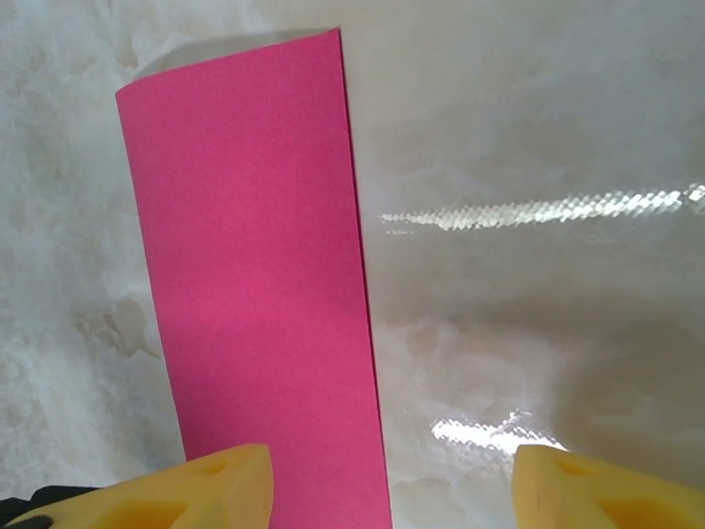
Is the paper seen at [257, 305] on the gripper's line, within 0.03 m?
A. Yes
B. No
B. No

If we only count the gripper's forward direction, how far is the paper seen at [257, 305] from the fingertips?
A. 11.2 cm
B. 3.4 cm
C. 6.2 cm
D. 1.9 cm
C. 6.2 cm

